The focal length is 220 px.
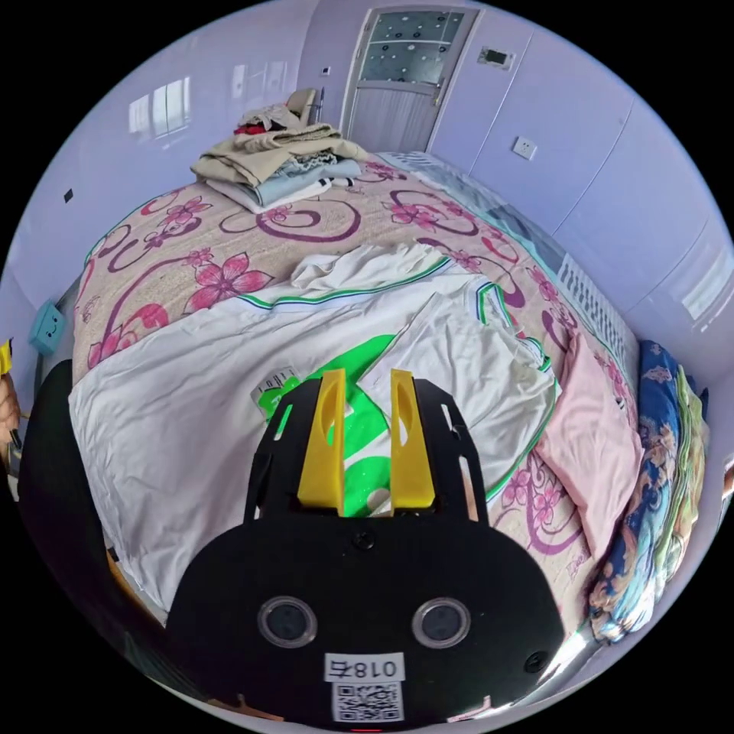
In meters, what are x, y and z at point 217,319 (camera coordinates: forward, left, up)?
(0.217, 0.179, 0.065)

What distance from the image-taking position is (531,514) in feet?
0.648

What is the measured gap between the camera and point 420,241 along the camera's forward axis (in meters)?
0.360

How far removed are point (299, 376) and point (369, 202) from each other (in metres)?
0.438

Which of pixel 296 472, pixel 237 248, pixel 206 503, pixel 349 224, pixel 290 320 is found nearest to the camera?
pixel 296 472

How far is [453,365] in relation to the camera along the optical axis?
0.255 meters

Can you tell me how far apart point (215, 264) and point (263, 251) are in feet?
0.257

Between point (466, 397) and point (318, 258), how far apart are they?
0.262 meters

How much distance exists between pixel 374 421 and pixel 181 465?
201 mm

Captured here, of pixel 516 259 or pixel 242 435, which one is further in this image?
pixel 516 259

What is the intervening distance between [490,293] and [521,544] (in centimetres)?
37.9

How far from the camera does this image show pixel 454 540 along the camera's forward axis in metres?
0.043

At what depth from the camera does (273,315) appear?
23.6 cm

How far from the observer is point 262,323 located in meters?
0.229

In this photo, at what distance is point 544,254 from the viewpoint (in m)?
0.545

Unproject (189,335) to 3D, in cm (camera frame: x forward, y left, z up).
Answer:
(20.5, 21.4, 4.7)

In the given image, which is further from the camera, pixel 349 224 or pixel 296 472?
pixel 349 224

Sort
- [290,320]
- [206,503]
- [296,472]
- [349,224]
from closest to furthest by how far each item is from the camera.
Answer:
[296,472] → [206,503] → [290,320] → [349,224]

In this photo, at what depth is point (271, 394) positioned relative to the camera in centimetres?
20.1

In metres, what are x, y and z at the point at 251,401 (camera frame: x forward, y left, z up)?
(0.196, 0.114, -0.026)

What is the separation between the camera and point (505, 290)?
1.156ft

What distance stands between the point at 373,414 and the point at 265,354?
5.15 inches

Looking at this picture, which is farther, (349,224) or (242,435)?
(349,224)
